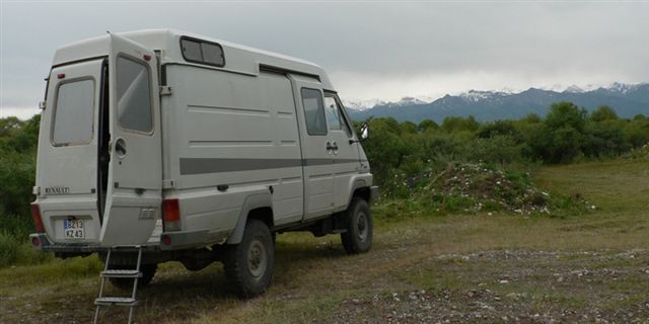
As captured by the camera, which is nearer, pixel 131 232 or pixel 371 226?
pixel 131 232

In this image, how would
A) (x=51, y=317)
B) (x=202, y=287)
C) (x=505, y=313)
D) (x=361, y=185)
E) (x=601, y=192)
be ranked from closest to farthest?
(x=505, y=313), (x=51, y=317), (x=202, y=287), (x=361, y=185), (x=601, y=192)

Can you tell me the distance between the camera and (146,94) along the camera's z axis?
6492mm

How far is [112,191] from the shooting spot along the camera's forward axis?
599cm

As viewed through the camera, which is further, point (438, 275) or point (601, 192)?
point (601, 192)

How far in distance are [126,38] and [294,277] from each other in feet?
13.1

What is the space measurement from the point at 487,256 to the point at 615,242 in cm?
305

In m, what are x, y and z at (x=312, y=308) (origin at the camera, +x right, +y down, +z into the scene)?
(-0.12, 1.47, 6.42)

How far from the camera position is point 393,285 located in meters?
7.55

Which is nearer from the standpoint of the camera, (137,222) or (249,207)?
(137,222)

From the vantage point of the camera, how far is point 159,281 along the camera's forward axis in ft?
30.0

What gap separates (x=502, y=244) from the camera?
1095 cm

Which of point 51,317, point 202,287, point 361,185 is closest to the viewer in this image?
point 51,317

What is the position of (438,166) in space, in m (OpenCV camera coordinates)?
(3.82, 0.15, 21.38)

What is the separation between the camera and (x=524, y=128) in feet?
145

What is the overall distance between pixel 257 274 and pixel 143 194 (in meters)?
1.98

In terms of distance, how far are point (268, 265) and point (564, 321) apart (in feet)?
11.7

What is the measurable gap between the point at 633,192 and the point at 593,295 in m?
15.8

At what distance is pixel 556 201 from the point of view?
17.6 metres

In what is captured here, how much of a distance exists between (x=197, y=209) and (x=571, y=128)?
38.9m

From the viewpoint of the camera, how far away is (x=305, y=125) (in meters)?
8.90

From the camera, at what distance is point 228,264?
7.31 meters

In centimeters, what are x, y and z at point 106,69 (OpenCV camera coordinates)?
(-215, -92, 630)
